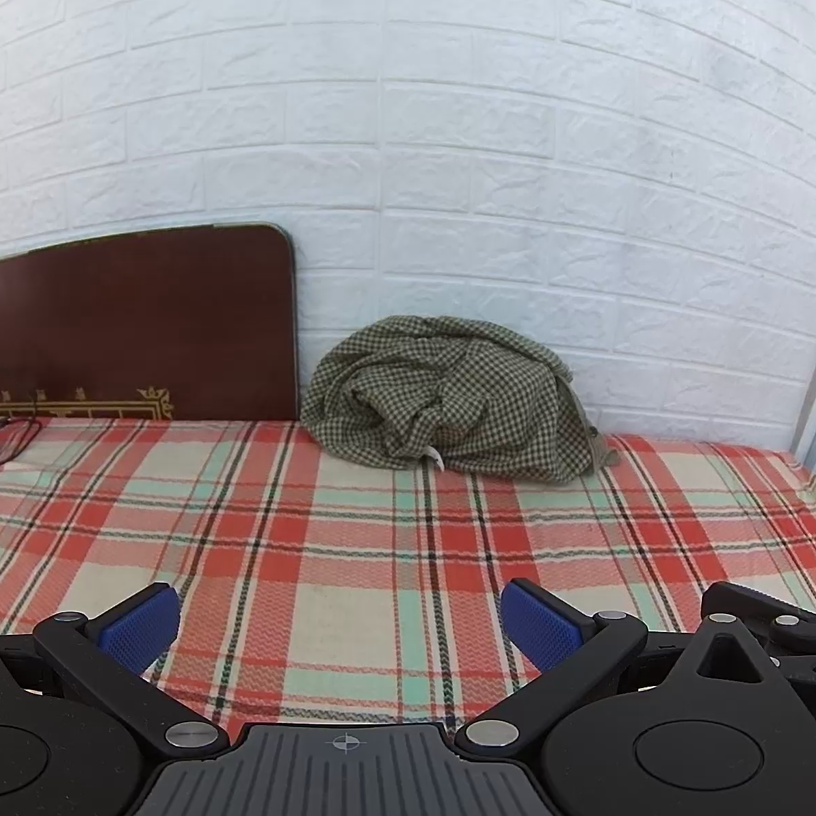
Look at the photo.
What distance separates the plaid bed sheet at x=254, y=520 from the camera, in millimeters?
Somewhere near 472 millimeters.
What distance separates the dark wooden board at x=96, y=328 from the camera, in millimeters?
Somewhere near 599 millimeters.
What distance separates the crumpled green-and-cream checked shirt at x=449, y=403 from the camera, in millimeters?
Somewhere near 479 millimeters.
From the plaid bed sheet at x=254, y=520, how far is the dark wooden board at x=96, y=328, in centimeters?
Looks like 34.7 centimeters.
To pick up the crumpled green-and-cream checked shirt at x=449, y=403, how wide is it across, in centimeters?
Somewhere near 15.2 centimeters.
